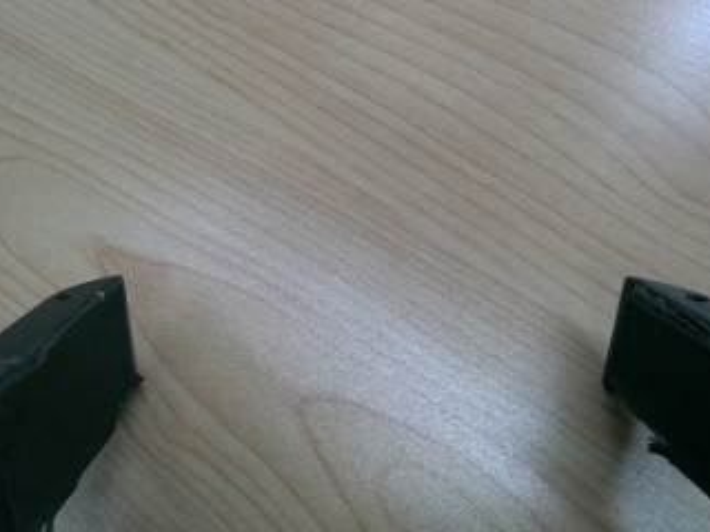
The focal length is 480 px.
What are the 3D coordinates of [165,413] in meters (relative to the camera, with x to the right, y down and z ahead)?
(-0.037, 0.029, 0.092)

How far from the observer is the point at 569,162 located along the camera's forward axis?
125 millimetres

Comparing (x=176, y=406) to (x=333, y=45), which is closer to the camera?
(x=176, y=406)

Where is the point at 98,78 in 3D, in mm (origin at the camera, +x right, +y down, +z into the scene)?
(-72, -53, 130)

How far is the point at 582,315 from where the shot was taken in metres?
0.11

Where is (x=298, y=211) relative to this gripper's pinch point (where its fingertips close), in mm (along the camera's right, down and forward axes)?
(-15, -19, 1)

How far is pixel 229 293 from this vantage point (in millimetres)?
104

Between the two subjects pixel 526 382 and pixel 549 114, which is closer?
pixel 526 382

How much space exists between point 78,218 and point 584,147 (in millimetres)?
127

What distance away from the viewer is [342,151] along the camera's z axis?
0.12 metres

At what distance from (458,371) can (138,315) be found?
0.07 metres

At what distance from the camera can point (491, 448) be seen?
93mm

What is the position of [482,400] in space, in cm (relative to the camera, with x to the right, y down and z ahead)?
(2.5, 2.7, 9.7)

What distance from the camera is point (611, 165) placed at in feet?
0.41

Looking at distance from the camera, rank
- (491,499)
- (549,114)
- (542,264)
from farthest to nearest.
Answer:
(549,114) > (542,264) > (491,499)

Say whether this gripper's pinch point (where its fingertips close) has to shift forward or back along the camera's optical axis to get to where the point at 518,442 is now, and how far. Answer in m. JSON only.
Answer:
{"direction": "back", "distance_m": 0.019}

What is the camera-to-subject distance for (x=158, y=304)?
102mm

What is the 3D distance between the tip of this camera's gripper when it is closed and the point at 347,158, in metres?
0.04

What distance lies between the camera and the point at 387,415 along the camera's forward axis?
0.309 feet

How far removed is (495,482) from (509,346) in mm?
27

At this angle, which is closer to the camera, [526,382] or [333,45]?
[526,382]

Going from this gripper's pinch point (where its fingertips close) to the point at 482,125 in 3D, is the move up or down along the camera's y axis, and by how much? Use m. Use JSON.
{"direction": "up", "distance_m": 0.043}

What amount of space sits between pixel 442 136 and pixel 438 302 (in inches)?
1.84

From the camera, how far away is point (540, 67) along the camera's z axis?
139 mm

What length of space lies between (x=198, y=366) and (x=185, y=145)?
0.192 ft

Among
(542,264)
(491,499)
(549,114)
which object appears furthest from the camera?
(549,114)

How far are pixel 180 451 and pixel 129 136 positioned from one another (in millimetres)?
80
